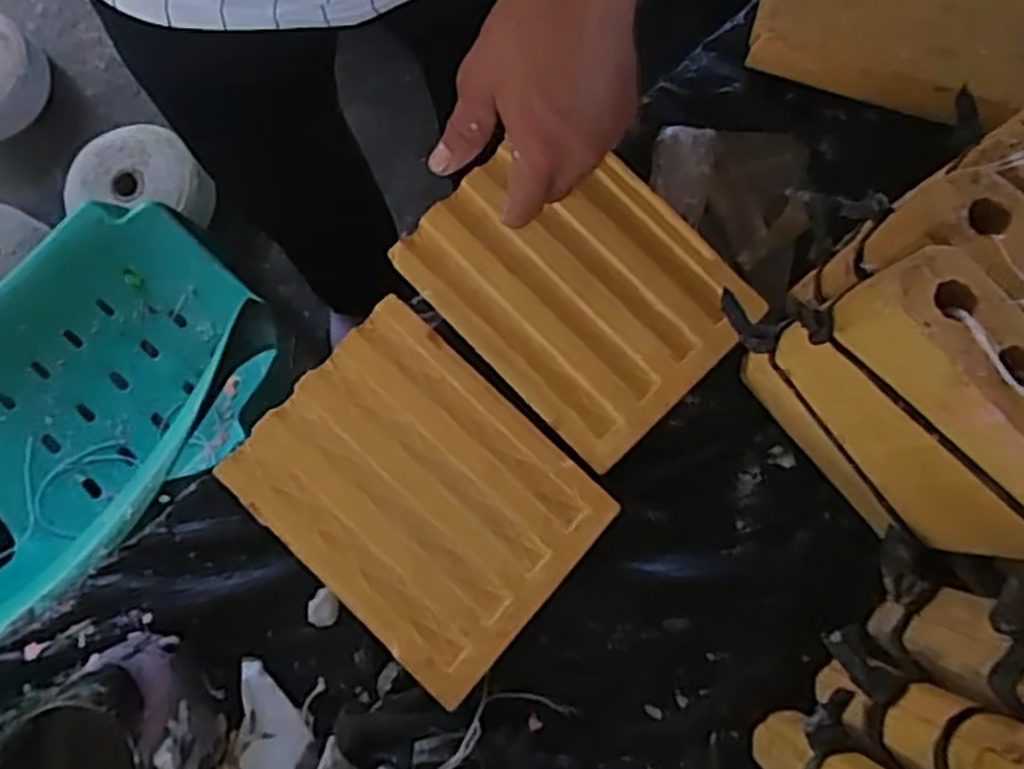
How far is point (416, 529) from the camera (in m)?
0.499
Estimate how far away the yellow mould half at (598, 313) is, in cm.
53.1
